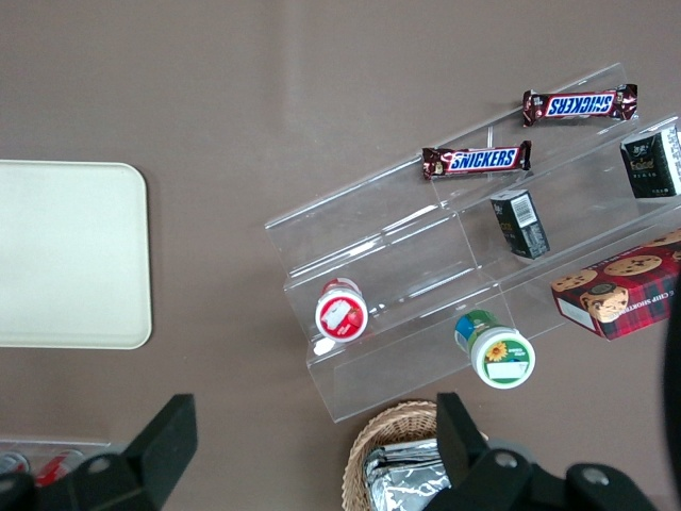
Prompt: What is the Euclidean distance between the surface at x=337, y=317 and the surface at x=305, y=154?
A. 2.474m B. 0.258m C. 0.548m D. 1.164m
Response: B

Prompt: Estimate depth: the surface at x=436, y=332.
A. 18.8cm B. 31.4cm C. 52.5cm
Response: C

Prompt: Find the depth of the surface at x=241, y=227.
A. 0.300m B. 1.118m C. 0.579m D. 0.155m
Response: C

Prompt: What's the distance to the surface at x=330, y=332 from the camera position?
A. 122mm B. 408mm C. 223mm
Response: B

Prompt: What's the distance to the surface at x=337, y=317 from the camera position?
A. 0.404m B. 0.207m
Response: A

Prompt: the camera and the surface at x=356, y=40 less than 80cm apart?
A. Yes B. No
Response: A

